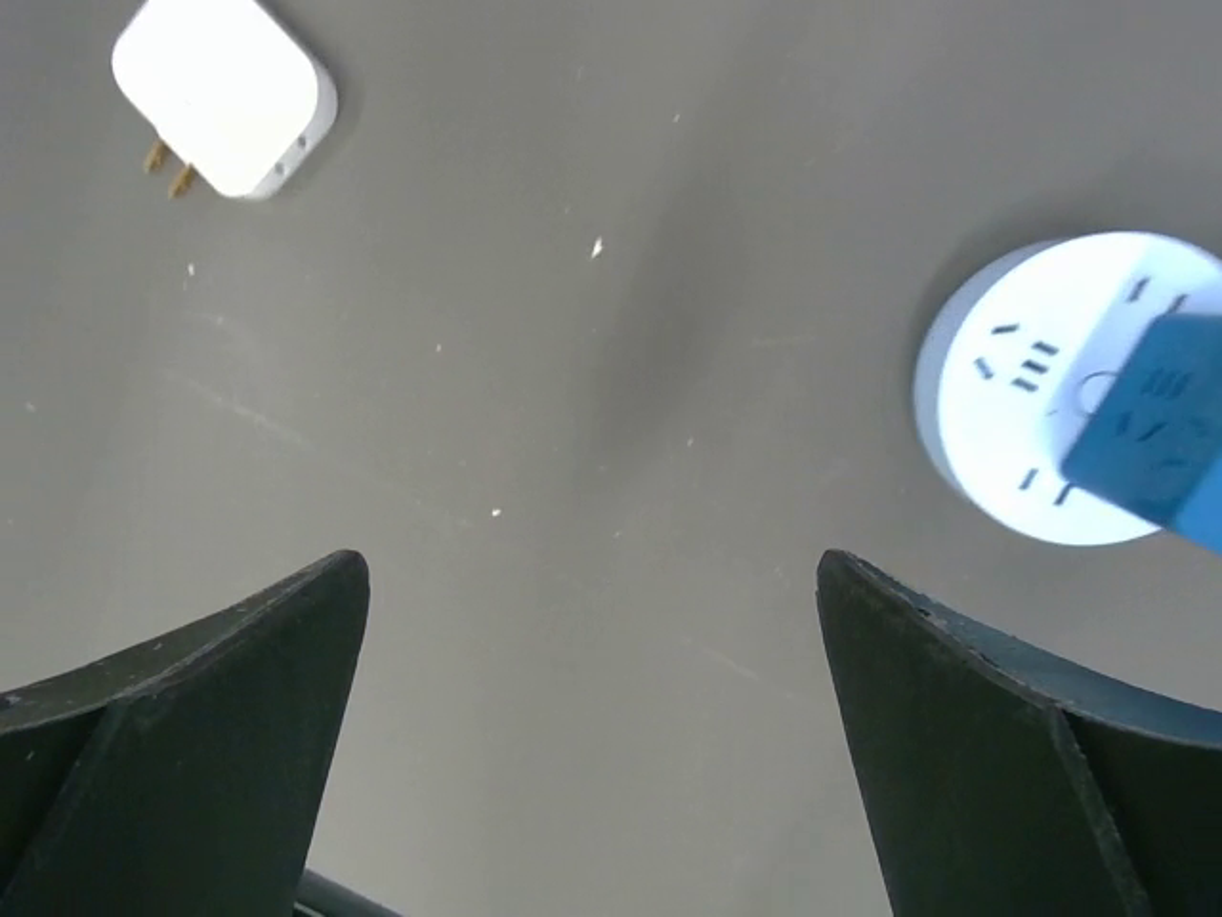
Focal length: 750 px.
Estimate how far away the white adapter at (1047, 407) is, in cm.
23.3
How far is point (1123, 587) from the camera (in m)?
0.28
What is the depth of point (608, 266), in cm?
26.9
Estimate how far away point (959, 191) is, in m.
0.25
